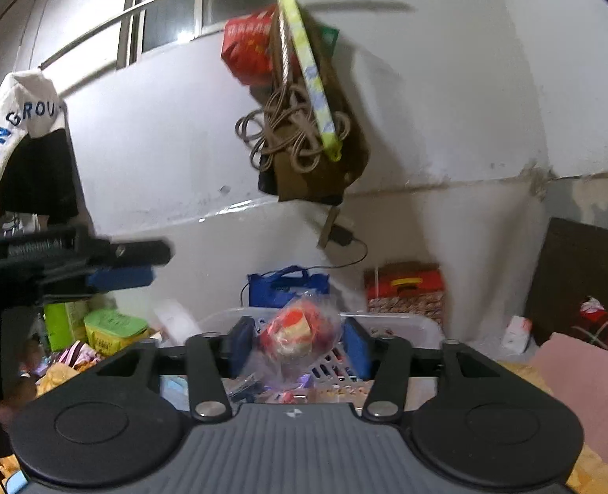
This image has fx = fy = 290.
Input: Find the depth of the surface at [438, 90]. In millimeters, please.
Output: 803 millimeters
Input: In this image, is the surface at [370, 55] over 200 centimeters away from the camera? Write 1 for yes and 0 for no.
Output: 0
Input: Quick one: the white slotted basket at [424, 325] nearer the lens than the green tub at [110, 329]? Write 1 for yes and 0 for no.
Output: 1
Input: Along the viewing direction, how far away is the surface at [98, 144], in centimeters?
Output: 91.8 centimeters
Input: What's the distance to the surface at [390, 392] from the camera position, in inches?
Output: 2.5 inches
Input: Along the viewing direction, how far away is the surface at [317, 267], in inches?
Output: 37.0 inches
